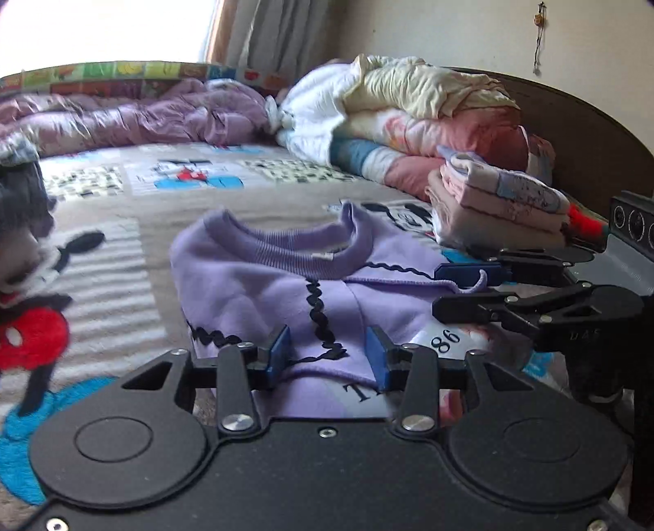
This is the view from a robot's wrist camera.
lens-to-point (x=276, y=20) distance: 1310 millimetres
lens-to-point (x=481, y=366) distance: 81 millimetres
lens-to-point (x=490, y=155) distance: 676 millimetres
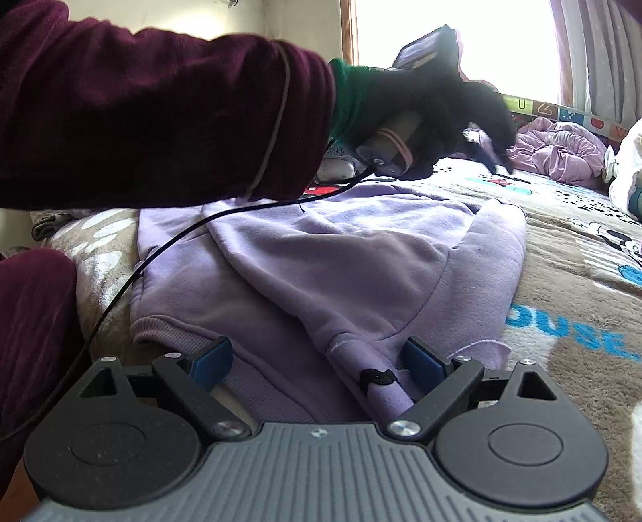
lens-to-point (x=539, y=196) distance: 546 millimetres
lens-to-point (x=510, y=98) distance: 1220 millimetres
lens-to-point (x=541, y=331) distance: 149 millimetres
